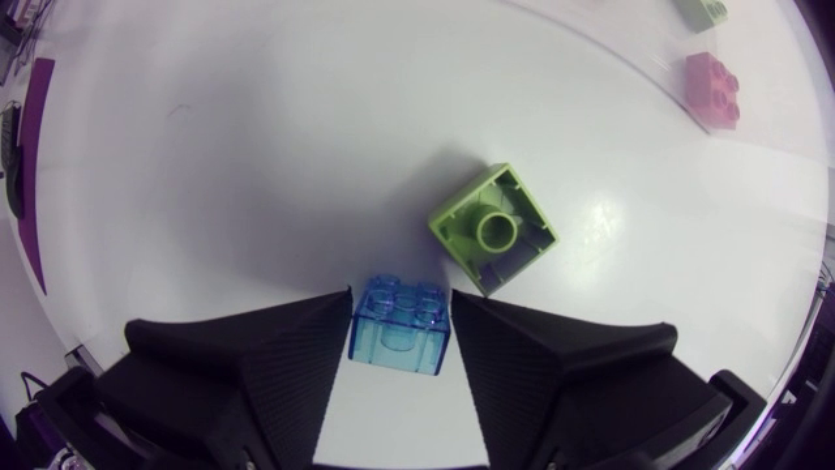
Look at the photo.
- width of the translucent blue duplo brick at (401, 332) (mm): 36
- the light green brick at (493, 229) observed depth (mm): 96
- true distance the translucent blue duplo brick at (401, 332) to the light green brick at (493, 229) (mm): 51
